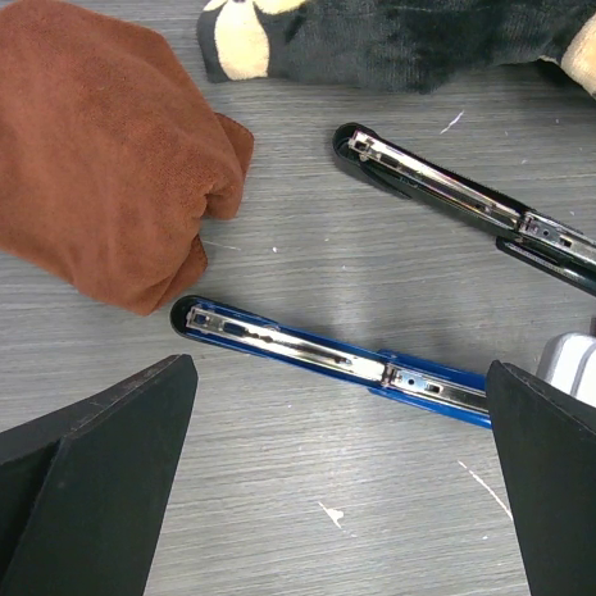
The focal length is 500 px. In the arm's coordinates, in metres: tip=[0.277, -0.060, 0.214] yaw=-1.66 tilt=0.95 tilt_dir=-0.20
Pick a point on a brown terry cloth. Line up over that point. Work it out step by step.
Brown terry cloth: at (99, 157)
Where the gripper would land: (301, 351)
Error right in the picture ~ -0.108 m
Error up in the picture ~ 0.100 m
Picture right, in the arm's axes = (cos(yaw), sin(yaw)) = (cos(-1.66), sin(-1.66)) = (-0.089, -0.996)
Picture up, in the arm's axes = (-sin(yaw), cos(yaw)) = (0.996, -0.089)
Move = error right * picture right + error up * picture up = -0.108 * (-0.089, -0.996) + 0.100 * (0.996, -0.089) = (0.109, 0.099) m
Target = tip + move = (0.277, -0.060) + (0.109, 0.099) = (0.386, 0.039) m
Distance to move = sqrt(0.109**2 + 0.099**2) = 0.147 m
Lined up before moving (within 0.02 m)? 0.147 >= 0.02, so no
